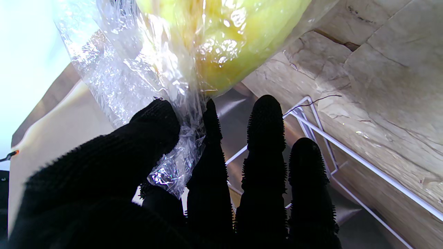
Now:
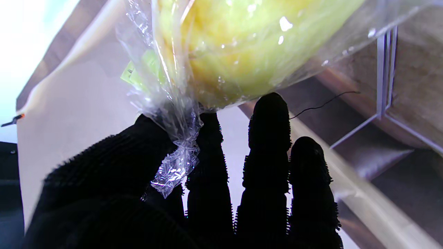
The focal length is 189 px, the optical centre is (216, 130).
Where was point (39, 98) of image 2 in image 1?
[34, 137]
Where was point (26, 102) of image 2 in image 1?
[22, 139]
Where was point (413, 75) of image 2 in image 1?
[341, 157]
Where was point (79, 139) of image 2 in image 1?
hidden
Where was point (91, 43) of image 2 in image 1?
[88, 88]
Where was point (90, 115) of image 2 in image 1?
hidden
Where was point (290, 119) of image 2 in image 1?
hidden
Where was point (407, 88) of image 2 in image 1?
[342, 163]
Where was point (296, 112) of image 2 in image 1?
hidden
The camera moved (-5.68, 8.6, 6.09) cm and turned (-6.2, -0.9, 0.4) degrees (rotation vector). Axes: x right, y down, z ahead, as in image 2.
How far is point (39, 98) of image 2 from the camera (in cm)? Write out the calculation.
In image 1: (34, 137)
Lens distortion: small
Without the rotation = (34, 137) rotated by (6.2, 0.9, -0.4) degrees = (39, 118)
Disparity in y = 118 - 98 = 20 px
Pixels from centre = 118 - 130 = -12 px
Depth = (focal length * move down - pixels from centre * move ahead) / disparity = (189 * 8.6 - (-12) * 6.09) / 20 = (1625.4 - (-73.08)) / 20 = 1698.48 / 20 = 84.9 cm
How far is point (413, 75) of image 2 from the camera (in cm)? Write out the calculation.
In image 1: (341, 157)
Lens distortion: small
Without the rotation = (341, 157) rotated by (6.2, 0.9, -0.4) degrees = (344, 136)
Disparity in x = 344 - 413 = -69 px
Pixels from centre = 344 - 216 = 128 px
Depth = (focal length * move right - pixels from centre * move ahead) / disparity = (189 * (-5.68) - 128 * 6.09) / (-69) = (-1073.52 - 779.52) / (-69) = -1853.04 / (-69) = 26.9 cm
